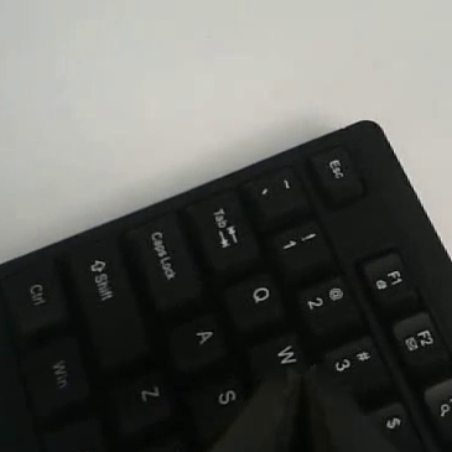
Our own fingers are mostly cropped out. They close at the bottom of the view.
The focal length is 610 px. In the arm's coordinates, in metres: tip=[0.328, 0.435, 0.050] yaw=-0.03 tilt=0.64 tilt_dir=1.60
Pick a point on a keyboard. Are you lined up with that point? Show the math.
Keyboard: pixel (121, 341)
Spot straight below the gripper: (303, 445)
Gap right in the image ~ -0.051 m
Gap up in the image ~ 0.026 m
Image right, in the arm's axes = (cos(yaw), sin(yaw)) = (cos(-0.03), sin(-0.03)) = (1.000, -0.030)
Image up, in the arm's axes = (-sin(yaw), cos(yaw)) = (0.030, 1.000)
Move = gap right * image right + gap up * image up = -0.051 * (1.000, -0.030) + 0.026 * (0.030, 1.000) = (-0.050, 0.028) m
New position = tip + move = (0.328, 0.435) + (-0.050, 0.028) = (0.278, 0.463) m
Distance to move = sqrt((-0.050)**2 + 0.028**2) = 0.057 m
Lined up (within 0.02 m)? 0.057 >= 0.02, so no
